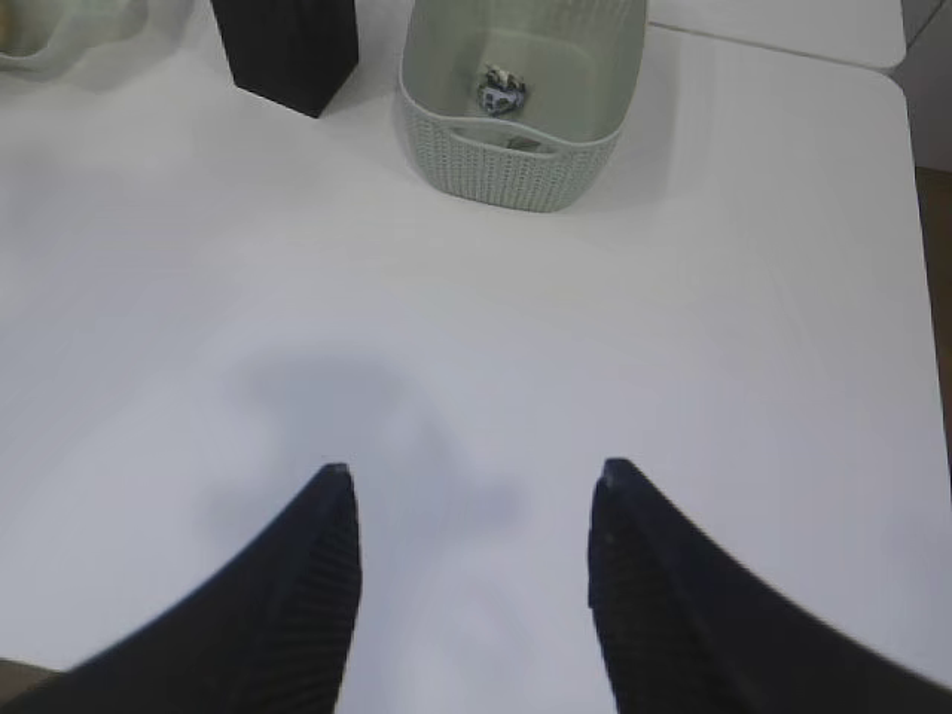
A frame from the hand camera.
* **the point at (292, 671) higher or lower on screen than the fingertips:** lower
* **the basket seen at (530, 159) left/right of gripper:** right
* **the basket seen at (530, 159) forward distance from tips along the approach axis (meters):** 0.358
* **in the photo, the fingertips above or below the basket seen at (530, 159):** below
